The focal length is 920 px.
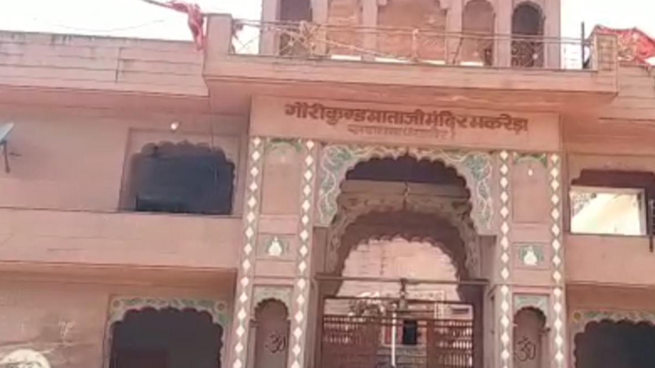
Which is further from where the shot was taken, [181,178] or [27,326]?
[181,178]

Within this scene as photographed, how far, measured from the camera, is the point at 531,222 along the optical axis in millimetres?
13818

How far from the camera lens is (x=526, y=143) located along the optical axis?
14.1m

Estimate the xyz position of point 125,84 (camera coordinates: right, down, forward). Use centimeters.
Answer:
(-325, -160, 1525)

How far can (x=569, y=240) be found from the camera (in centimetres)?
1422

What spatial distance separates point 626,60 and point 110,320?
9498mm

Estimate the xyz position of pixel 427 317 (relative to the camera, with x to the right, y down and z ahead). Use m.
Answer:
(1.71, 2.28, 15.68)

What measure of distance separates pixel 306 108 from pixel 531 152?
11.6ft

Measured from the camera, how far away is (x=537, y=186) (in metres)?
14.0

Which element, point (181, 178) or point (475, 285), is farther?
point (181, 178)

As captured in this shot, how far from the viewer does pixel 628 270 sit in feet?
46.7

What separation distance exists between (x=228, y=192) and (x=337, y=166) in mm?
4557

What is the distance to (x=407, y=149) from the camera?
14.2 metres

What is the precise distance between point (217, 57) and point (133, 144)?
9.25ft

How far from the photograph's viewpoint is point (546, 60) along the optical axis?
1538cm

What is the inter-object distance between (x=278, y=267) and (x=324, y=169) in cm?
165

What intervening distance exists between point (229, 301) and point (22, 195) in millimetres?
3733

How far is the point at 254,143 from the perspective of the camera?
14132 millimetres

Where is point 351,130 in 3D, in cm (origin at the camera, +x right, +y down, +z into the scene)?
(37, -83, 1427)

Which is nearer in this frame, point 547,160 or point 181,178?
point 547,160

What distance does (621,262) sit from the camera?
14.3 m
